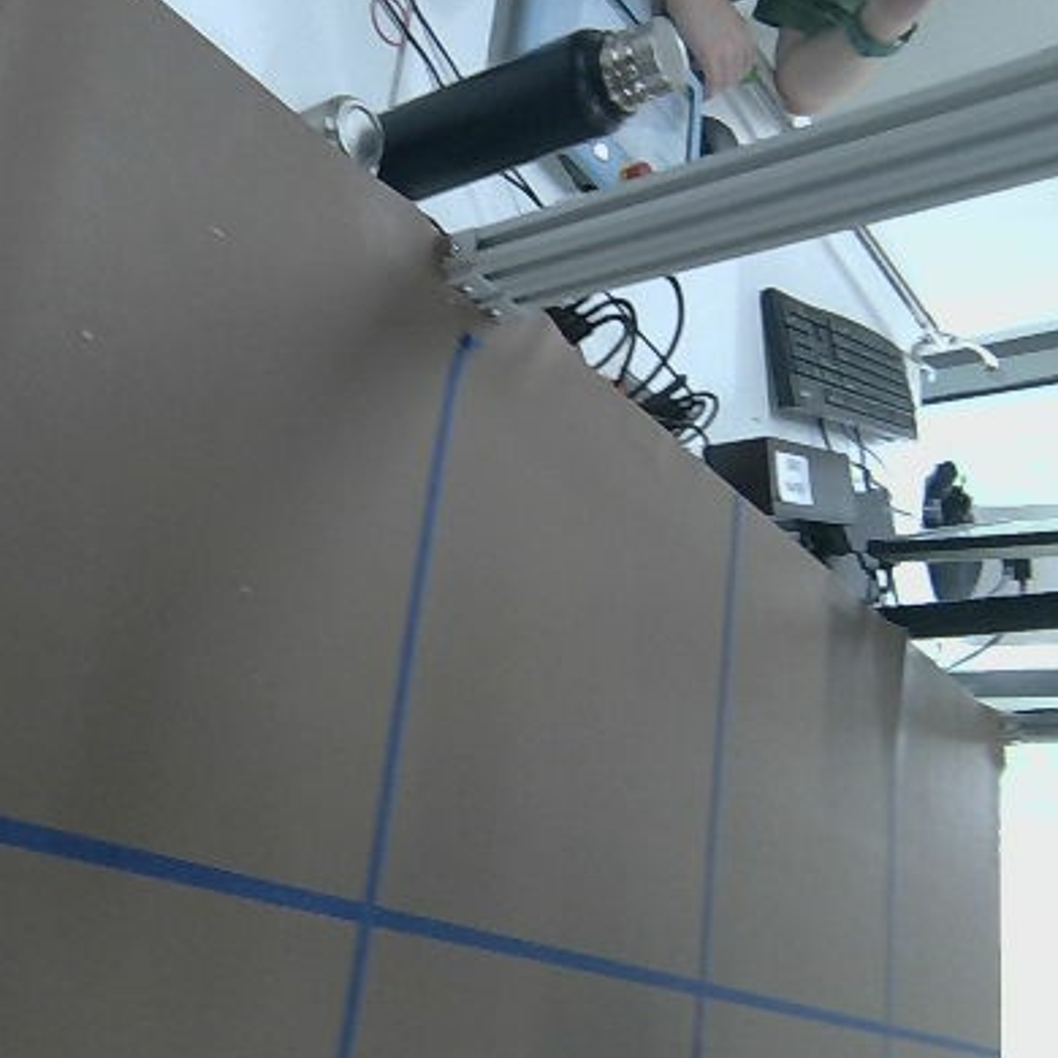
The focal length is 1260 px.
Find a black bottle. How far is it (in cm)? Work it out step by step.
Position in the image: (573, 88)
Opposite edges: (511, 61), (548, 152)
Size in pixels = √((548 − 511)² + (152 − 61)²) = 98 px
Actual size ≈ 5.7 cm
Distance from the camera = focal length × actual size ÷ size in pixels = 1260 × 5.7 ÷ 98 = 73.3 cm
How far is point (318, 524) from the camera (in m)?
0.662
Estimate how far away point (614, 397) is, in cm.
92.4
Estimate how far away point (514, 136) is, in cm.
76.1
